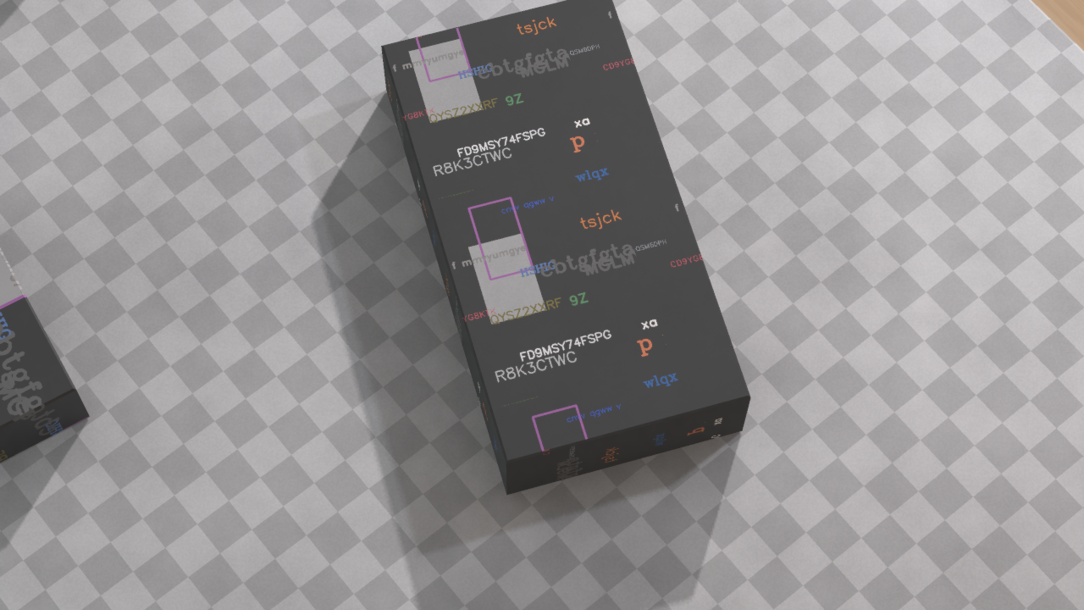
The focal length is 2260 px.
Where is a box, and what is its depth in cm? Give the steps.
Pixel: (562, 242)
Endpoints: (500, 16), (633, 460)
Size in the image = √((633 - 500)² + (460 - 16)²) = 463 px
Real size ≈ 17.7 cm
Distance = focal length × real size / size in the image = 2260 × 17.7 / 463 = 86.4 cm
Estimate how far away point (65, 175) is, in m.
0.866
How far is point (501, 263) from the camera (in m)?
0.814
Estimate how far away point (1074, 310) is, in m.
0.847
